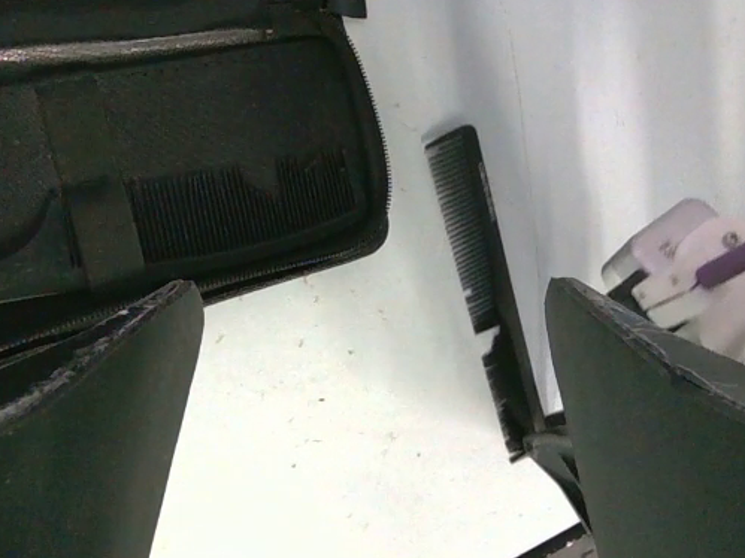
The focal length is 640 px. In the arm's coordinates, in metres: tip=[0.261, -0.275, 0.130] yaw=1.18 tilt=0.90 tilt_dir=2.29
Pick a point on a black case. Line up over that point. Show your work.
Black case: pixel (58, 118)
Spot straight below the gripper: (235, 245)
Gap right in the picture ≈ -0.058 m
Gap up in the picture ≈ 0.046 m
Picture right, in the arm's axes = (cos(yaw), sin(yaw)) = (cos(1.18), sin(1.18)) = (0.381, 0.925)
Picture up, in the arm's axes = (-sin(yaw), cos(yaw)) = (-0.925, 0.381)
Move = gap right × picture right + gap up × picture up = -0.058 × (0.381, 0.925) + 0.046 × (-0.925, 0.381) = (-0.065, -0.036) m
Goal = tip + move = (0.261, -0.275) + (-0.065, -0.036) = (0.196, -0.311) m
Length of the move = √((-0.065)² + (-0.036)²) = 0.074 m
Lined up already (within 0.02 m)? 0.074 ≥ 0.02, so no
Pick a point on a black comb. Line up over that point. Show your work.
Black comb: pixel (454, 155)
Spot straight below the gripper: (235, 245)
Gap right in the picture ≈ 0.111 m
Gap up in the picture ≈ 0.033 m
Picture right, in the arm's axes = (cos(yaw), sin(yaw)) = (cos(1.18), sin(1.18)) = (0.381, 0.925)
Picture up, in the arm's axes = (-sin(yaw), cos(yaw)) = (-0.925, 0.381)
Move = gap right × picture right + gap up × picture up = 0.111 × (0.381, 0.925) + 0.033 × (-0.925, 0.381) = (0.012, 0.115) m
Goal = tip + move = (0.261, -0.275) + (0.012, 0.115) = (0.273, -0.160) m
Length of the move = √(0.012² + 0.115²) = 0.116 m
Lined up already (within 0.02 m)? 0.116 ≥ 0.02, so no
